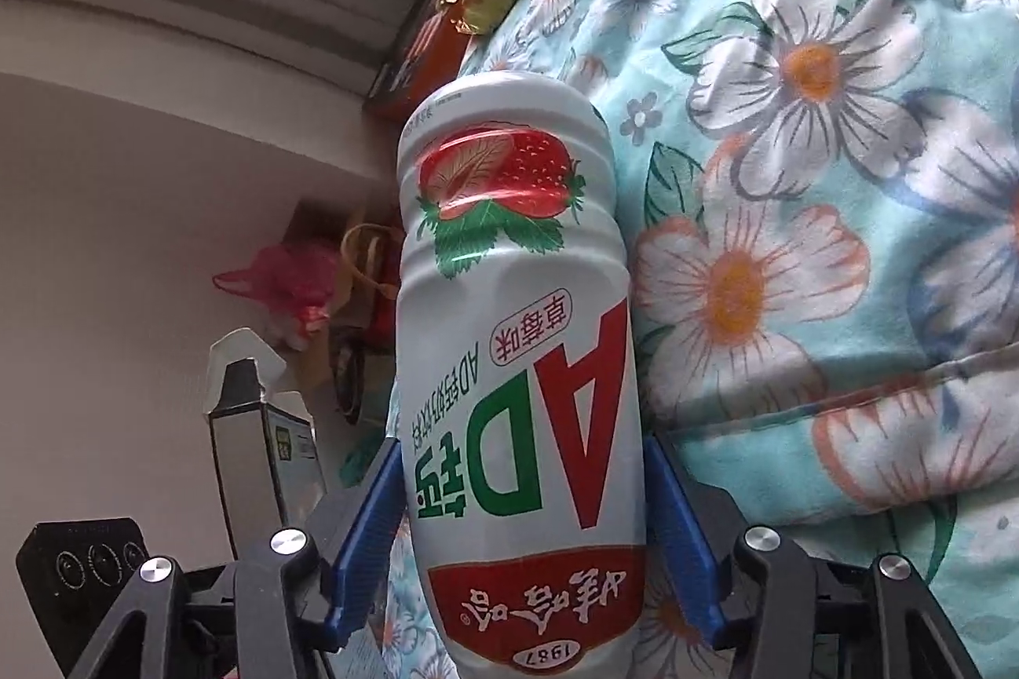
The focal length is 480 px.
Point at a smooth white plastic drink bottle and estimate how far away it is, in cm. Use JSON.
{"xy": [520, 361], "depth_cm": 9.5}
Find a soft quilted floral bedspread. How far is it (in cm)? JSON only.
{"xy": [918, 218], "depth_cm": 6.6}
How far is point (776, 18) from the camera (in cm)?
9.4
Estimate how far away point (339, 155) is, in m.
1.072
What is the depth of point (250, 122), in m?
0.936
